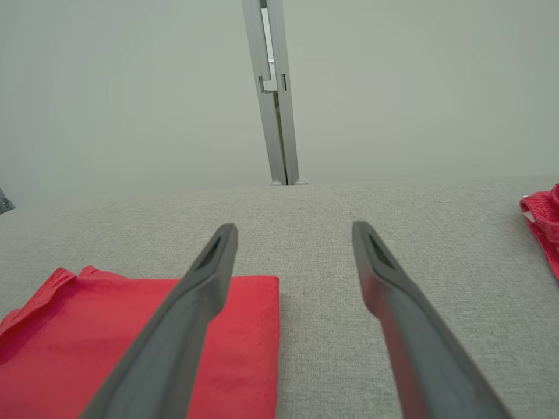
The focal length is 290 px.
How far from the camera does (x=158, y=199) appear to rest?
47.1 centimetres

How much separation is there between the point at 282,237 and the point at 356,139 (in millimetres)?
450

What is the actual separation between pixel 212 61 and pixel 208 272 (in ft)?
2.232

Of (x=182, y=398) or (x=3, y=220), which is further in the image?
(x=3, y=220)

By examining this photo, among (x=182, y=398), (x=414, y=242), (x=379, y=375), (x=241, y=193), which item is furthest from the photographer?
(x=241, y=193)

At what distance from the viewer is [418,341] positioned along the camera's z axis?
6.3cm

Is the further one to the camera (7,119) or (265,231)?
(7,119)

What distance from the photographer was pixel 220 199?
1.426ft

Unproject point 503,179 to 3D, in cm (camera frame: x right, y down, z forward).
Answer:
(31.7, -4.3, 39.7)

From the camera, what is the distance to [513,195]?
35.2 centimetres

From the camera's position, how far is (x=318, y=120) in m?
0.678

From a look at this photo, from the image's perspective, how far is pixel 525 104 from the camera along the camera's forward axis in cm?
58.3

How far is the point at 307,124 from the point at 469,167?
0.399 m

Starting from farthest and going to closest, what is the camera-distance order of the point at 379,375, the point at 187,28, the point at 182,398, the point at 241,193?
the point at 187,28
the point at 241,193
the point at 379,375
the point at 182,398

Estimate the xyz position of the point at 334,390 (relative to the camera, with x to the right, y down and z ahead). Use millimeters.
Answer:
(35, 116, 183)

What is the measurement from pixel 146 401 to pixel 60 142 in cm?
102.7

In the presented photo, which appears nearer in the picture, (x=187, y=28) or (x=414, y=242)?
(x=414, y=242)

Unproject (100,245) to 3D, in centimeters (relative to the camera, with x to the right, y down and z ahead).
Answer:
(-22.6, 4.5, 36.3)

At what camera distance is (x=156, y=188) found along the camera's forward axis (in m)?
0.860

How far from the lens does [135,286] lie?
245 millimetres

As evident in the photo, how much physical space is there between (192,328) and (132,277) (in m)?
0.265

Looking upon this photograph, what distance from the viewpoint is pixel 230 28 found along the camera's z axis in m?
0.610

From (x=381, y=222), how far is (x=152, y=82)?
655 millimetres
